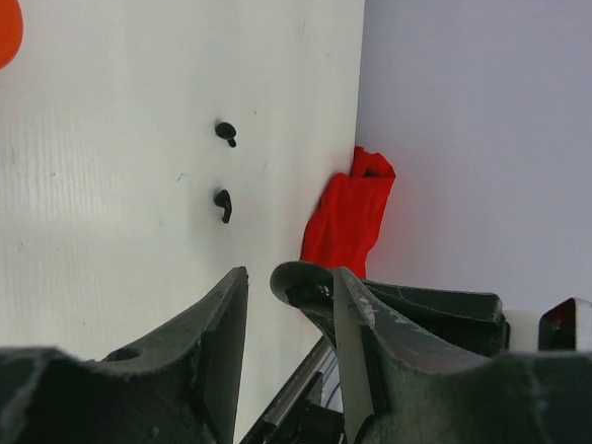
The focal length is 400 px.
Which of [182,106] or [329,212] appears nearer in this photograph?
[182,106]

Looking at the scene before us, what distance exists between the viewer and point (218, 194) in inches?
13.34

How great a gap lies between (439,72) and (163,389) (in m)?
0.781

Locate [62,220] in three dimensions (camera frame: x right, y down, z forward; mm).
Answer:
(-124, -1, 208)

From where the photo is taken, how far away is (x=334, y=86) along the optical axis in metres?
0.588

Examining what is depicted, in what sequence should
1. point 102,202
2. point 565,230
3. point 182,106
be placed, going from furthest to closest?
point 565,230
point 182,106
point 102,202

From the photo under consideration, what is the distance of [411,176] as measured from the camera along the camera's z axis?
30.34 inches

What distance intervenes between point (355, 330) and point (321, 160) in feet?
1.652

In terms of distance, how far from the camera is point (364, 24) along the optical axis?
753 millimetres

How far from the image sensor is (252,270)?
421mm

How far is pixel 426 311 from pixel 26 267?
9.17 inches

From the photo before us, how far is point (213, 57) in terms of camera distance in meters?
0.310

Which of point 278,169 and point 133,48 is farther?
point 278,169

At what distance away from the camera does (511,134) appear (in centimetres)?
69.0

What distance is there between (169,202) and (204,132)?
0.215 ft

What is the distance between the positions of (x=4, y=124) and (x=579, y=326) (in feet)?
1.008

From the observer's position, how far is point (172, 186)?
11.27 inches

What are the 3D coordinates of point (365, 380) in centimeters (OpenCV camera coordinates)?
(1.4, 3.2, 8.0)

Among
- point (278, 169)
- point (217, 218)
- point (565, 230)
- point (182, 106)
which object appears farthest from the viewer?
point (565, 230)

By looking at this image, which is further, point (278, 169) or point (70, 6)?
point (278, 169)

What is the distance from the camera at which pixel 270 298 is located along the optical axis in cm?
47.5

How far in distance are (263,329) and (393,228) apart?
42.6cm

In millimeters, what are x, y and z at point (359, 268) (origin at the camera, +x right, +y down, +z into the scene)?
(105, 77, 660)
